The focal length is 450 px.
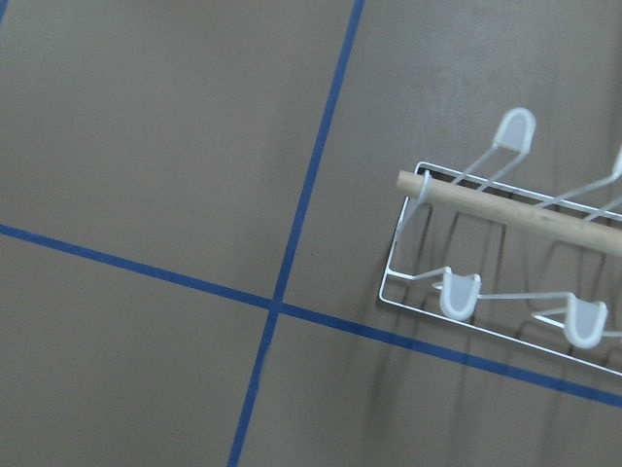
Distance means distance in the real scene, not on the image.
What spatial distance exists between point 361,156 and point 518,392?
0.253 metres

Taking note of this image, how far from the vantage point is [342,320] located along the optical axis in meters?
0.415

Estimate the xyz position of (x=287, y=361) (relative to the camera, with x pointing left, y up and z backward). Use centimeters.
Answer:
(2.3, -12.0, -41.7)

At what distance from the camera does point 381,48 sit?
0.446 m

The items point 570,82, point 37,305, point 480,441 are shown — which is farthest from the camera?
point 37,305

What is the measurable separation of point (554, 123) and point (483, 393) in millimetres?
253

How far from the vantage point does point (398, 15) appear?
44.7cm

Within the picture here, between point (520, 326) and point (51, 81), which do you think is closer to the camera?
point (520, 326)

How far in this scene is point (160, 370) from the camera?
1.416ft

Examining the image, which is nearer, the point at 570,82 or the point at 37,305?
the point at 570,82

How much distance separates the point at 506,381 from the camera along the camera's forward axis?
390mm

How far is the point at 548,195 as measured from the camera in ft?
1.329

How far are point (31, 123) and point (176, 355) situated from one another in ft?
0.981

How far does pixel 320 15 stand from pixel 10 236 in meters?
0.397

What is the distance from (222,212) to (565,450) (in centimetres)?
37.1

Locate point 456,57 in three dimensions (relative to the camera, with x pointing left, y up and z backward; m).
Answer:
(-0.139, 0.168, -0.434)

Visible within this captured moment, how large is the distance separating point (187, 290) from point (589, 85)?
16.75 inches

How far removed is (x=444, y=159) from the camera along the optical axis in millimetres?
422

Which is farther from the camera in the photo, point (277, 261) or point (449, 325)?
point (277, 261)

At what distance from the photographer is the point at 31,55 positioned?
0.498 m

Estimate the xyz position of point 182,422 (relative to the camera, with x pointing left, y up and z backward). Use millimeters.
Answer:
(122, -179, -422)

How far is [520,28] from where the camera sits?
1.410ft

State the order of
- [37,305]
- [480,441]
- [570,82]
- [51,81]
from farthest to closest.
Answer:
[51,81], [37,305], [570,82], [480,441]
